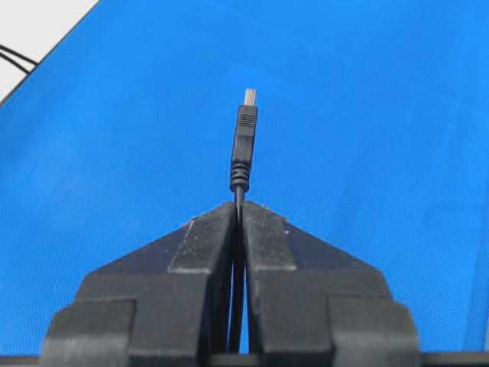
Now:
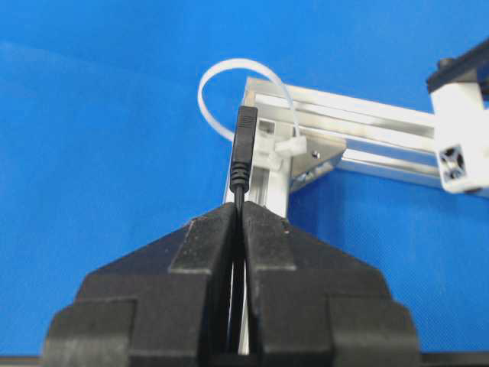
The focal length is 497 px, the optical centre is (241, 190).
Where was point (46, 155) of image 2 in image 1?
[349, 143]
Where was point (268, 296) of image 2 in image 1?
on the gripper
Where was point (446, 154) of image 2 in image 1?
out of view
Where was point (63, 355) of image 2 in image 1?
on the gripper
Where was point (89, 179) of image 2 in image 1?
[385, 169]
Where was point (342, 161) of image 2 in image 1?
out of view
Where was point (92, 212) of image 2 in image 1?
[391, 198]
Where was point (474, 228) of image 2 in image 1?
out of view
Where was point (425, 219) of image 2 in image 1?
out of view
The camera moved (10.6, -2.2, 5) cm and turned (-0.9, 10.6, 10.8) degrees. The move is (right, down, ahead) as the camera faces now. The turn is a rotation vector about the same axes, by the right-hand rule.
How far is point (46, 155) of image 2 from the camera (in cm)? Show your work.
Same point in image 1: (349, 143)
Lens distortion: small
Without the rotation = (349, 143) rotated by (0.9, -10.6, -10.8) degrees = (245, 126)
Parallax in x = 245 - 46 = 199 px
Pixels from centre = 245 - 241 = 4 px
Depth = (focal length * move right - pixels from centre * move ahead) / parallax = (497 * 10.6 - 4 * 5) / 199 = (5268.2 - 20) / 199 = 5248.2 / 199 = 26.4 cm
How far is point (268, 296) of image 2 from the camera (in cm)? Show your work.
Same point in image 1: it moves with the camera, so can't triangulate
Estimated depth ~ 8.3 cm
